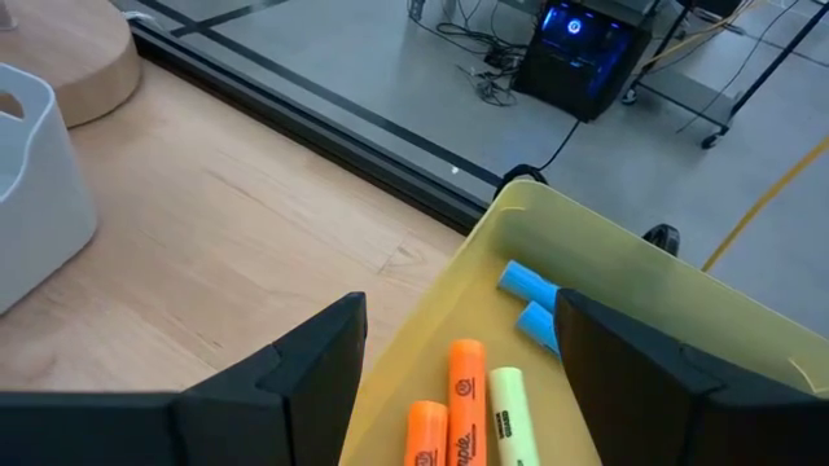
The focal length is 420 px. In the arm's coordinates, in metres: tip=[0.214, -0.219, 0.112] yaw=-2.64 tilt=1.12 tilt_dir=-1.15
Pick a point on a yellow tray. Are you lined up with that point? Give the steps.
Yellow tray: pixel (610, 259)
Where the gripper would land, going straight down: (394, 442)
Offset right in the picture ≈ 0.116 m
Offset up in the picture ≈ 0.093 m
Picture right, in the arm's axes = (cos(yaw), sin(yaw)) = (cos(-2.64), sin(-2.64)) = (-0.877, -0.481)
Picture up, in the arm's axes = (-sin(yaw), cos(yaw)) = (0.481, -0.877)
Move = offset right × picture right + offset up × picture up = 0.116 × (-0.877, -0.481) + 0.093 × (0.481, -0.877) = (-0.057, -0.137) m
Target = tip + move = (0.214, -0.219) + (-0.057, -0.137) = (0.157, -0.356) m
Distance to move = √((-0.057)² + (-0.137)²) = 0.148 m
Lined up (within 0.02 m)? 0.148 ≥ 0.02, so no
